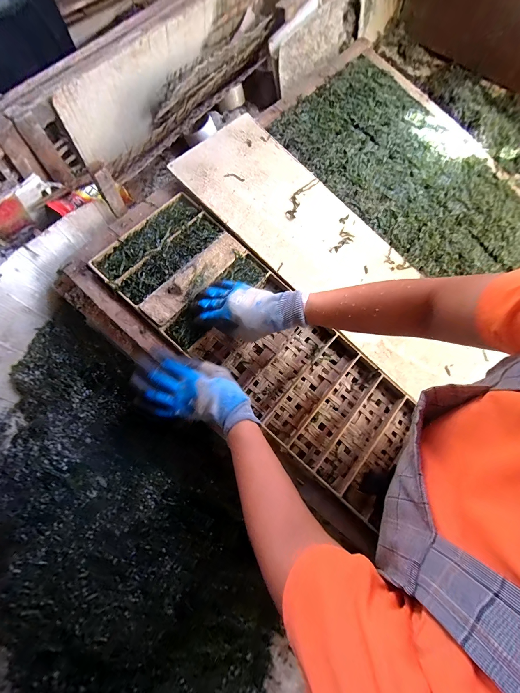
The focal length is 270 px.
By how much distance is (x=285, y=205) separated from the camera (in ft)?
1.867

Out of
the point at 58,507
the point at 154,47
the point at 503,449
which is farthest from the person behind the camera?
the point at 154,47

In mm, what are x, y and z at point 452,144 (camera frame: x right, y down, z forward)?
(503, -527, 707)

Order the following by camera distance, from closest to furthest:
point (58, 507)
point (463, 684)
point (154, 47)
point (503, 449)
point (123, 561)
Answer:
point (463, 684), point (503, 449), point (123, 561), point (58, 507), point (154, 47)

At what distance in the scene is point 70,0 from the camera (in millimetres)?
992

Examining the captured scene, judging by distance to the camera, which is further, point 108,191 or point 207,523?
point 108,191

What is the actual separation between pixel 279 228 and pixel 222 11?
529 mm

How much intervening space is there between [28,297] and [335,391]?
0.618 metres

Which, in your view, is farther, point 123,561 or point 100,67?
point 100,67

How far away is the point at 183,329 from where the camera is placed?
47.9 centimetres

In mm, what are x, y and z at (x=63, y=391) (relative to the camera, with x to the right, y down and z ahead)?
(-410, 95, 568)

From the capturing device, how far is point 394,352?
1.764ft

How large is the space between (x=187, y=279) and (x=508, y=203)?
0.847 m

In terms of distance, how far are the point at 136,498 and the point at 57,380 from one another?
31.9 centimetres

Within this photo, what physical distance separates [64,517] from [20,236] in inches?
21.14

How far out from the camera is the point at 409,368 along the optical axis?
0.539 metres

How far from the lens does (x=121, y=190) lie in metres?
0.564

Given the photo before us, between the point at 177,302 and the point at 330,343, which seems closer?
the point at 177,302

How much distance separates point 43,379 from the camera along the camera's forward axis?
57.4 centimetres

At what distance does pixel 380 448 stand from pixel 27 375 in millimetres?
731

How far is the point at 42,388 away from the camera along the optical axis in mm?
574

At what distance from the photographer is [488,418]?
8.76 inches

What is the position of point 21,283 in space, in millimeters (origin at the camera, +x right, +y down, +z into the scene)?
(-438, -116, 499)
